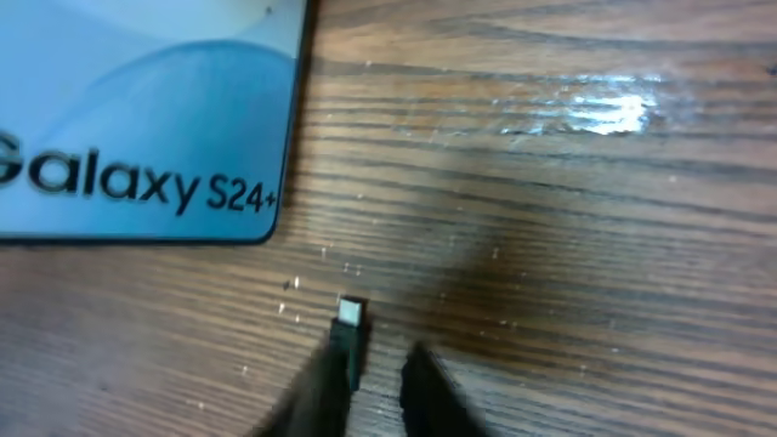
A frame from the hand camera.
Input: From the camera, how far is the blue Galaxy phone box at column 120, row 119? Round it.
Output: It's 3 inches away.
